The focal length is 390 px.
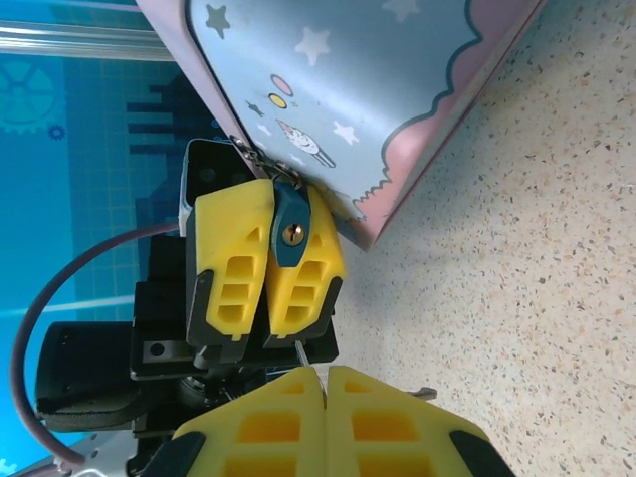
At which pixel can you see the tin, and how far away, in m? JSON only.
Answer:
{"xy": [349, 87], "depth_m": 0.074}

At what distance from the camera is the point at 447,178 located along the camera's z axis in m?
0.28

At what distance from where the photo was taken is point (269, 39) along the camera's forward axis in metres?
0.08

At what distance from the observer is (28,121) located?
2.374 feet

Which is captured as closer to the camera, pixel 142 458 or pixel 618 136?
pixel 618 136

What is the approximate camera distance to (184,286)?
0.625 ft

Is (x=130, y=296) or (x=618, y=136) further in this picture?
(x=130, y=296)

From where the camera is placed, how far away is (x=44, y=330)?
2.251ft

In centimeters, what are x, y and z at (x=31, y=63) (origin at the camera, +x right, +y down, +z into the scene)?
(-53.7, -32.8, 73.5)

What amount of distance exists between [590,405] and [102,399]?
249 millimetres

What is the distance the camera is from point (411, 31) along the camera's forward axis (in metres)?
0.07

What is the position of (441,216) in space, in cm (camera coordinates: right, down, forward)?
(9.2, -1.6, 29.1)

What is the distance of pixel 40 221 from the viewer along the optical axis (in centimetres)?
70.8

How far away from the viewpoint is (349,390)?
0.08m

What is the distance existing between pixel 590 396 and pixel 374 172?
17.3 cm

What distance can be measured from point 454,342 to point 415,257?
79 millimetres

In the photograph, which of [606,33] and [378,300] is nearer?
[606,33]

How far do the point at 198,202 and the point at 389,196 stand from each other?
82 mm
